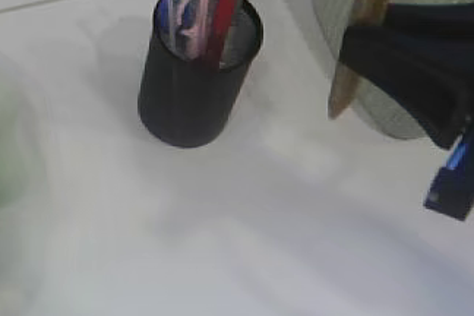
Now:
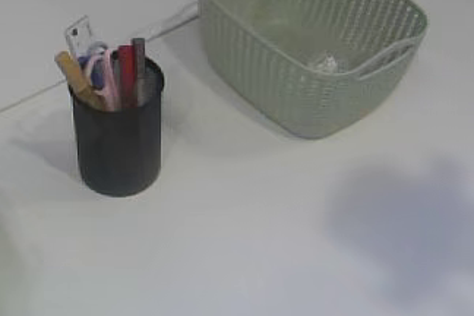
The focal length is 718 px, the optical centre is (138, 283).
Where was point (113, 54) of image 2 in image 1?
out of view
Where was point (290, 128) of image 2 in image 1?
[378, 116]
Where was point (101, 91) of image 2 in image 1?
[188, 31]
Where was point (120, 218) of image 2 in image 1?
[168, 171]
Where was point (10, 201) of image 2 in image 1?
[55, 115]
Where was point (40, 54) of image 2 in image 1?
out of view
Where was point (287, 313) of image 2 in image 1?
out of view
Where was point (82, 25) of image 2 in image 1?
out of view
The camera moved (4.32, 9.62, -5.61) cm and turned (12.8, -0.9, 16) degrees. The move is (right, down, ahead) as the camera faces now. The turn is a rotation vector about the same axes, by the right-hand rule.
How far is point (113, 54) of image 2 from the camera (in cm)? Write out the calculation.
Match in image 1: out of view, so can't triangulate
Depth ~ 63.4 cm
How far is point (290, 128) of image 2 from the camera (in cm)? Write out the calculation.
Match in image 1: (378, 116)
Lens distortion: small
Without the rotation = (378, 116) rotated by (-12.8, 0.9, -16) degrees = (350, 218)
Disparity in y = 218 - 128 = 90 px
Pixels from centre = 218 - 283 = -65 px
Depth = (focal length * move down - pixels from centre * move ahead) / disparity = (718 * 9.62 - (-65) * (-5.61)) / 90 = (6907.16 - 364.65) / 90 = 6542.51 / 90 = 72.7 cm
